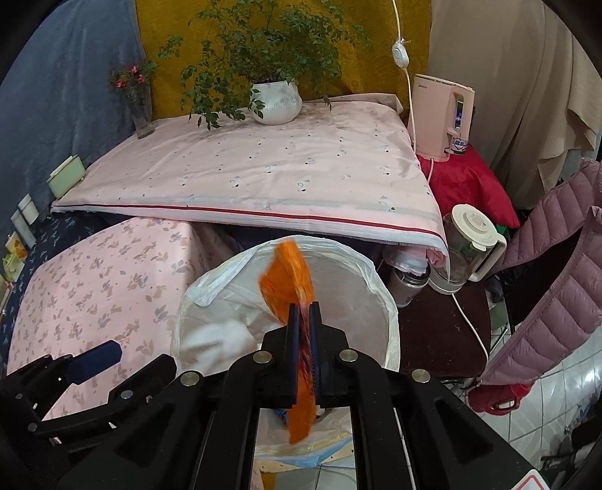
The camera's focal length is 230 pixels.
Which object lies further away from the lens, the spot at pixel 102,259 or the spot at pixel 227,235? The spot at pixel 227,235.
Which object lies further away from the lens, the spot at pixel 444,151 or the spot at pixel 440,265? The spot at pixel 444,151.
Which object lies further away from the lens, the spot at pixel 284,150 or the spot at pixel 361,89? The spot at pixel 361,89.
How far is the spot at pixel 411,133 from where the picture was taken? 528 millimetres.
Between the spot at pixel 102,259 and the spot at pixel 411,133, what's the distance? 804 millimetres.
